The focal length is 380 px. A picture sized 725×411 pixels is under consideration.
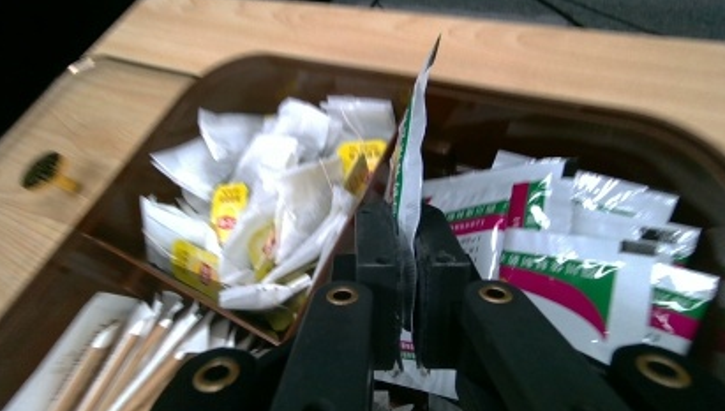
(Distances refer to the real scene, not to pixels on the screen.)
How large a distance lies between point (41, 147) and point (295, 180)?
0.981ft

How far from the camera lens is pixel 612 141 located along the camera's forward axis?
0.150m

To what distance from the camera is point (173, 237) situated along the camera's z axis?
0.615 feet

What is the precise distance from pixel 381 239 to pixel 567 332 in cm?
7.8

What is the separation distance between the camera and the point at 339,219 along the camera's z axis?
0.523 ft

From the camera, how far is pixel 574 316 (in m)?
0.123

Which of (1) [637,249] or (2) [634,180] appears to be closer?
(1) [637,249]

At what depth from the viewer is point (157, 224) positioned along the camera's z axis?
0.193 m

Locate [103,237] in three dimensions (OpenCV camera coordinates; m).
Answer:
(-0.132, 0.016, 0.194)

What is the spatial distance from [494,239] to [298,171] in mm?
88

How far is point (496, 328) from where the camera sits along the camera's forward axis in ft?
0.202

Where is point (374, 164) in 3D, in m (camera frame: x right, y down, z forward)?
(0.006, -0.020, 0.187)

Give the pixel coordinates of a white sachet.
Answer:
(411, 141)

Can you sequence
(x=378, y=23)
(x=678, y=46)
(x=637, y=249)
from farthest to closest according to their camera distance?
1. (x=378, y=23)
2. (x=678, y=46)
3. (x=637, y=249)

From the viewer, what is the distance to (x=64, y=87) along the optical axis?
37.0 cm

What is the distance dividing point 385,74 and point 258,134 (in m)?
0.081

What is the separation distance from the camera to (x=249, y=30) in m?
0.337

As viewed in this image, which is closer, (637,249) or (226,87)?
(637,249)
